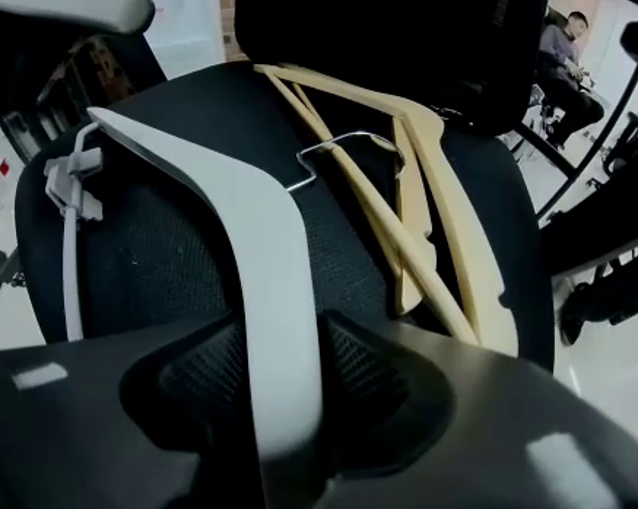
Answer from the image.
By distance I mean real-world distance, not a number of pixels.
need distance the spot at pixel (358, 96) to the spot at pixel (251, 142)
A rough figure will do.
Straight line: 15 centimetres.
How far is the spot at pixel (264, 133) from where the picture was taken? A rough figure will do.
15 centimetres from the camera.
In terms of depth, which comes first from the camera: the spot at pixel (251, 142) or the spot at pixel (256, 105)?
The spot at pixel (251, 142), it seems.
I want to know how far the spot at pixel (394, 104) is from the camera. A rough figure will do.
Depth: 20 centimetres.
Looking at this photo, what's the depth of the spot at pixel (244, 110)? A rough figure will do.
The camera is 17 centimetres from the spot at pixel (244, 110).
What's the depth to the spot at pixel (358, 96)? A rough figure will do.
It's roughly 21 centimetres from the lens.
Measure the spot at pixel (264, 133) to the spot at pixel (244, 110), straight line. A rough figure will do.
Roughly 5 centimetres in a straight line.
What is the Euclidean distance between the spot at pixel (256, 105) and the spot at pixel (374, 199)? A rough figure will do.
Around 16 centimetres, point to point.
